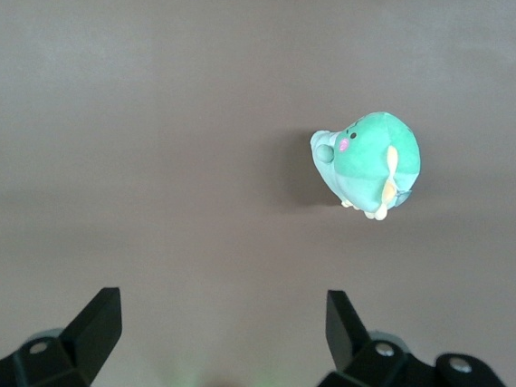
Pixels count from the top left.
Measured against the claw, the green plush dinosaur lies right.
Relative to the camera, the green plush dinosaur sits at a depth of 0.411 meters.
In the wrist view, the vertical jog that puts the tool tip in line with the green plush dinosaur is 0.041 meters up.
